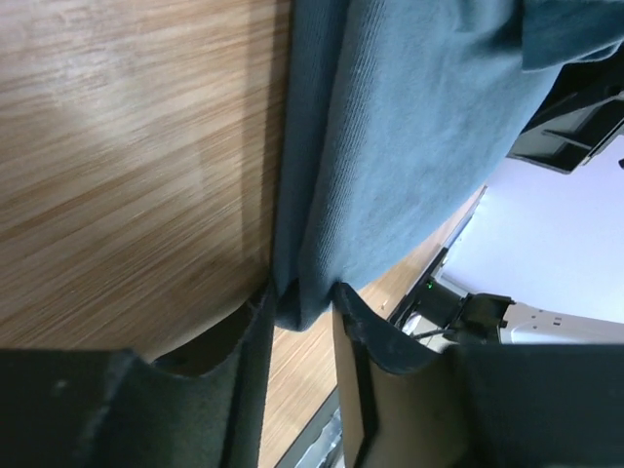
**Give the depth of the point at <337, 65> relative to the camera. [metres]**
0.094 metres, roughly.

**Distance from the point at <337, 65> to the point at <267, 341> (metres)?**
roughly 0.081 metres

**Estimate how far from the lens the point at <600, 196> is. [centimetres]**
67.7 centimetres or so.

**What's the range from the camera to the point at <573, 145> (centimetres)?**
Estimated at 28.9 centimetres.

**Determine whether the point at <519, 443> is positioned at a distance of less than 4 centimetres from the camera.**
yep

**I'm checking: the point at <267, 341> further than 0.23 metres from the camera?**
nope

